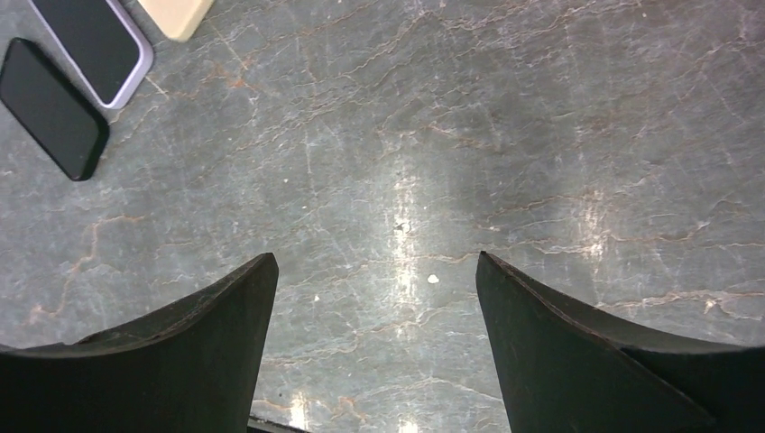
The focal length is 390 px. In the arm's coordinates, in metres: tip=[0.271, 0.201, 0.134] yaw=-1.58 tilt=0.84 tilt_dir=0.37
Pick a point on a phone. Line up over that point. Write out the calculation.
Phone: pixel (65, 124)
Where the gripper would land: (447, 222)
Gap right in the image ~ -0.374 m
Gap up in the image ~ 0.085 m
Image right, in the arm's axes = (cos(yaw), sin(yaw)) = (cos(-1.58), sin(-1.58)) = (-0.009, -1.000)
Image up, in the arm's axes = (-sin(yaw), cos(yaw)) = (1.000, -0.009)
Move = gap right * image right + gap up * image up = -0.374 * (-0.009, -1.000) + 0.085 * (1.000, -0.009) = (0.088, 0.373) m
Target = tip + move = (0.271, 0.201) + (0.088, 0.373) = (0.359, 0.574) m
Length of the move = sqrt(0.088**2 + 0.373**2) = 0.383 m
Lined up before the move (within 0.02 m)? 0.383 >= 0.02, so no
